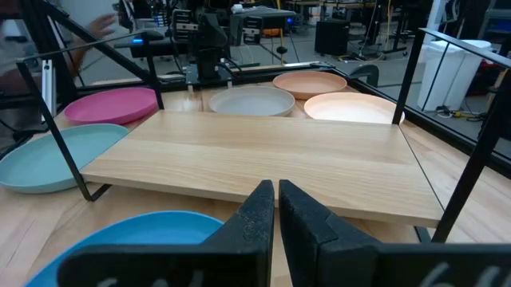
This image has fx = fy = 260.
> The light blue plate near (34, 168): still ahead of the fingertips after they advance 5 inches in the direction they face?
yes
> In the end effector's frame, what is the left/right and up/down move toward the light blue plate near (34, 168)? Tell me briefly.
Move 13.5 inches left and 4.5 inches down.
